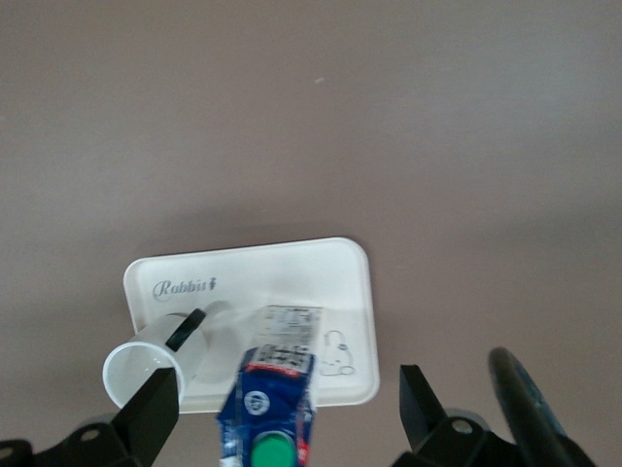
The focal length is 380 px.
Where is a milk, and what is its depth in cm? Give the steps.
Position in the image: (273, 399)
Opposite edges: (234, 385), (310, 389)
Size in the image = √((310 − 234)² + (389 − 385)²) = 76 px
True size ≈ 6.2 cm
Distance from the camera = focal length × true size / size in the image = 380 × 6.2 / 76 = 31.0 cm
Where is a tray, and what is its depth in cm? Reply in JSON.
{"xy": [293, 264], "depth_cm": 45.9}
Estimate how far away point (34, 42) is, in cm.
43.6
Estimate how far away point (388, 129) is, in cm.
41.9
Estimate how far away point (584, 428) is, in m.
0.47
